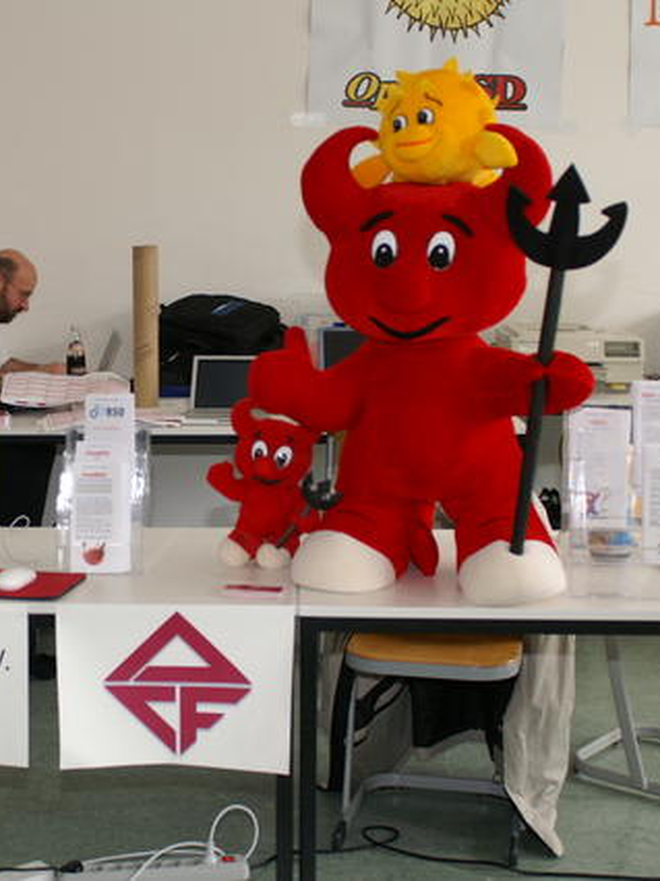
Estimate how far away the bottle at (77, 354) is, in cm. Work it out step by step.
Opposite edges: (74, 327), (76, 375)
Real span ≈ 19.7 cm
Span in the image = √((76 - 74)² + (375 - 327)²) = 48 px
Focal length ≈ 1540 px
Distance = focal length × real span / span in the image = 1540 × 19.7 / 48 = 632.0 cm
